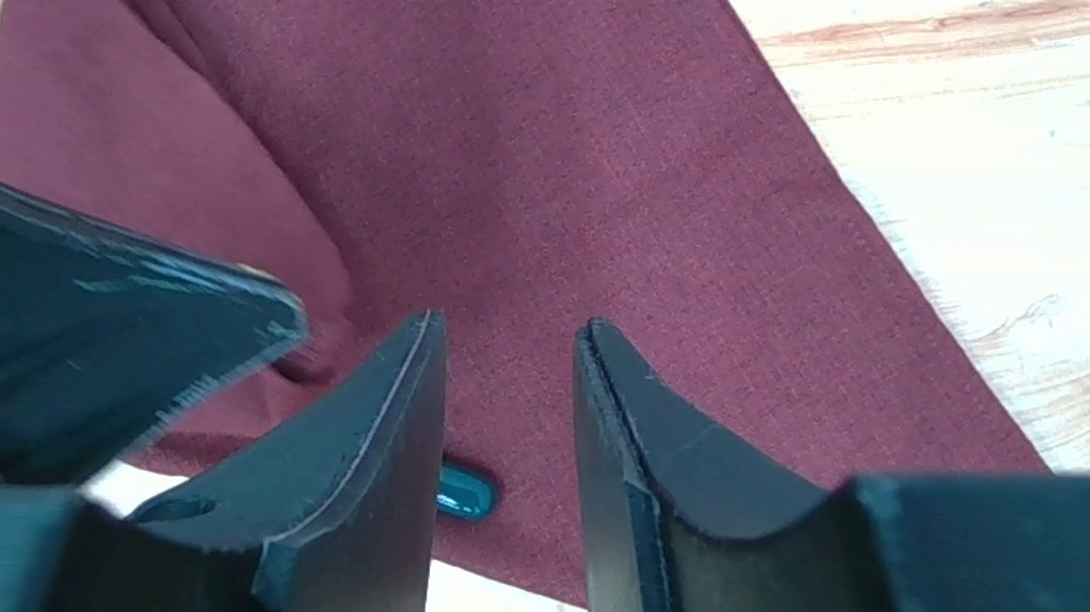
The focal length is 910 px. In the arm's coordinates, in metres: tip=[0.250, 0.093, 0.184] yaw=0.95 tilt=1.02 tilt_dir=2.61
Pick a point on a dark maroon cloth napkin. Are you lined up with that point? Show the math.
Dark maroon cloth napkin: at (379, 65)
Spot straight below the gripper: (587, 347)
Error right in the image ≈ -0.074 m
Error up in the image ≈ 0.104 m
Image right, in the arm's axes = (cos(yaw), sin(yaw)) = (cos(0.95), sin(0.95)) = (0.582, 0.813)
Image up, in the arm's axes = (-sin(yaw), cos(yaw)) = (-0.813, 0.582)
Move = error right × image right + error up × image up = -0.074 × (0.582, 0.813) + 0.104 × (-0.813, 0.582) = (-0.128, 0.000) m
New position = tip + move = (0.250, 0.093) + (-0.128, 0.000) = (0.122, 0.093) m
Length of the move = √((-0.128)² + 0.000²) = 0.128 m
Lined up (within 0.02 m)? 0.128 ≥ 0.02, so no
